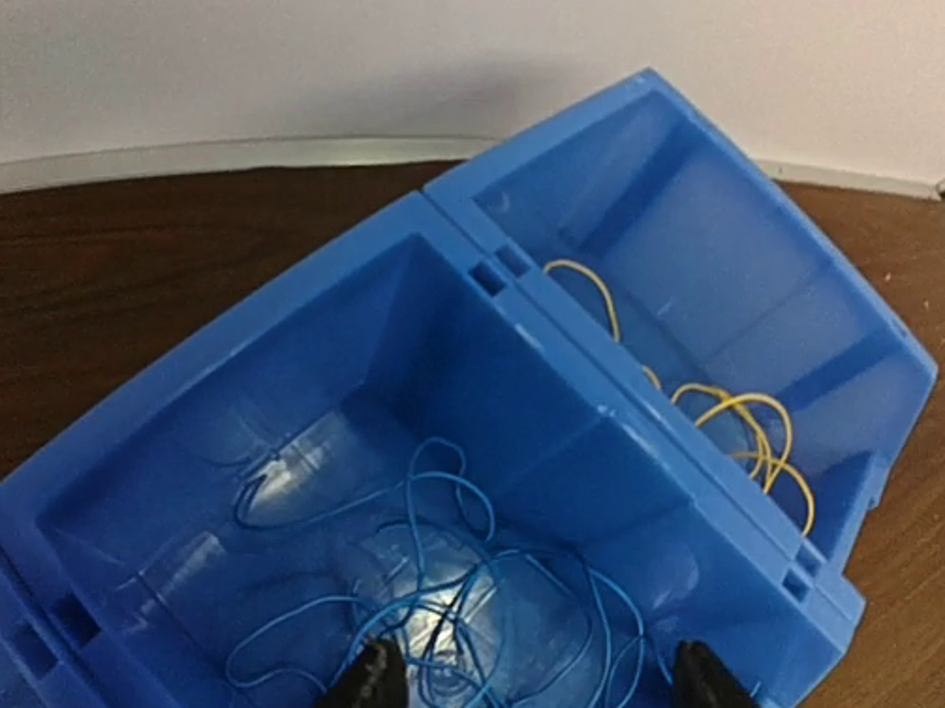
hmm, the three-compartment bin at (x=179, y=551)... left of my hand or right? Answer: left
How far ahead of the fingertips is the three-compartment bin at (x=179, y=551), measured along the gripper's pointing direction, in cm? Answer: 9.1
